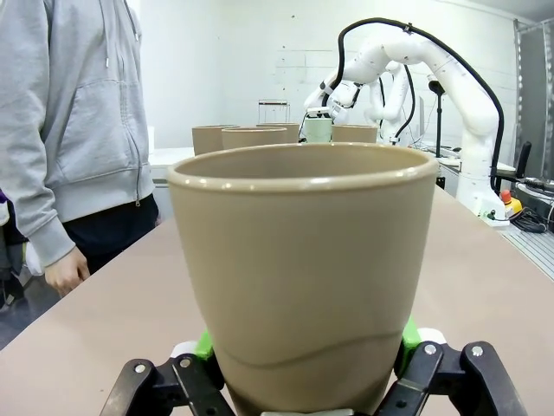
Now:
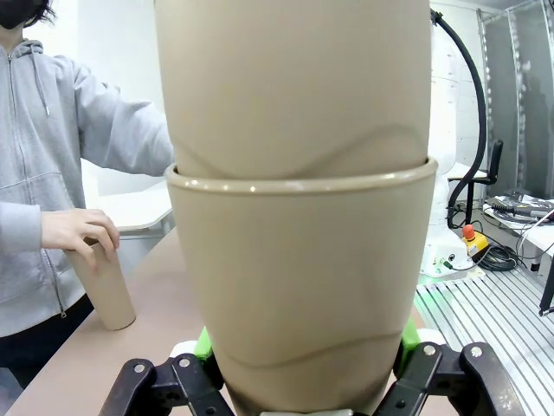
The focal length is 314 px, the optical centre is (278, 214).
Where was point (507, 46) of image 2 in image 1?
[540, 57]
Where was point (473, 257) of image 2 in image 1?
[509, 218]
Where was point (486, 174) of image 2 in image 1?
[513, 169]
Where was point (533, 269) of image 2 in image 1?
out of view
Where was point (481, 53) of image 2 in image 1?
[515, 61]
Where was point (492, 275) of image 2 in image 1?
[525, 233]
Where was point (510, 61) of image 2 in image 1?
[541, 71]
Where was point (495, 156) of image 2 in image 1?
[523, 155]
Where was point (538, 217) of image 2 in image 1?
out of view
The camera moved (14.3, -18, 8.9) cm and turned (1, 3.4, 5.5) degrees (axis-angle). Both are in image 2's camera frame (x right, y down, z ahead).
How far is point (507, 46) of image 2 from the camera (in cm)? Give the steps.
Same point in image 1: (540, 57)
Lens distortion: too large to triangulate
Depth ≈ 270.0 cm
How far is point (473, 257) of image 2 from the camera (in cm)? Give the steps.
Same point in image 1: (509, 218)
Lens distortion: too large to triangulate
Depth ≈ 86.0 cm
